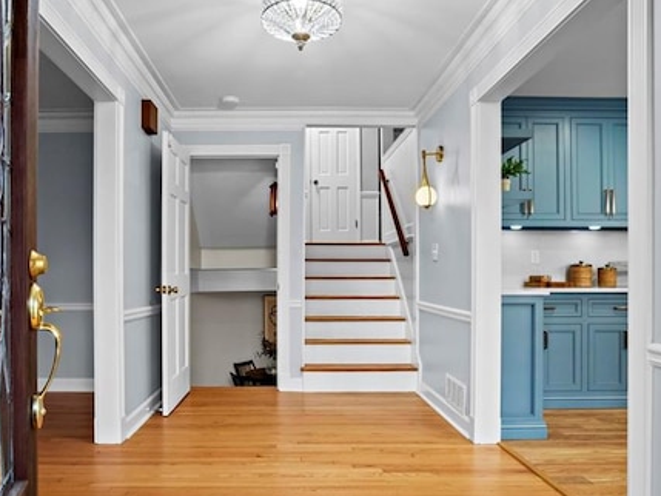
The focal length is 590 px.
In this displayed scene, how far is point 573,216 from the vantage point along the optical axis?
4.65 metres

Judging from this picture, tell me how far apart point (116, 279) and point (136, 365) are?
70 centimetres

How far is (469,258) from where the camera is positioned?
3529 mm

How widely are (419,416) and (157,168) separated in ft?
8.70

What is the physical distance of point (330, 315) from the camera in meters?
5.52

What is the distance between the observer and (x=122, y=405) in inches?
133

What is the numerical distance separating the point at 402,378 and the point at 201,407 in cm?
163

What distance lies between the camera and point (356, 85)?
4239mm

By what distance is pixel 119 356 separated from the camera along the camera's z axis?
11.1ft

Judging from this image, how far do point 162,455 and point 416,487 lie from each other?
54.6 inches

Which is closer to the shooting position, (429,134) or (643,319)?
(643,319)

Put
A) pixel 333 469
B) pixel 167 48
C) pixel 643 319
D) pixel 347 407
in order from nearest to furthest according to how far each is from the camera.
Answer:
pixel 643 319 < pixel 333 469 < pixel 167 48 < pixel 347 407

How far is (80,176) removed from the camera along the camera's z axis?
5.05 metres

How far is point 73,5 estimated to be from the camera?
2701mm

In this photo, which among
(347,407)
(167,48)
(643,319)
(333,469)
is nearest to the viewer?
(643,319)

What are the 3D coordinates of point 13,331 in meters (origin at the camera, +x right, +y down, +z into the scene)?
(-0.44, 0.12, 0.80)

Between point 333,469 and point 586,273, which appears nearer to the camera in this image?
point 333,469

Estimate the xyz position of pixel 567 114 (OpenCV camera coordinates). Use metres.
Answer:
(1.84, -1.03, 4.63)

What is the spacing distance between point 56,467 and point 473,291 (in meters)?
2.43

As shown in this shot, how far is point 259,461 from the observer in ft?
9.85

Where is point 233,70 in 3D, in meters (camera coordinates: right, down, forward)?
(-0.64, -1.16, 3.88)

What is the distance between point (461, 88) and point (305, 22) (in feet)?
4.91
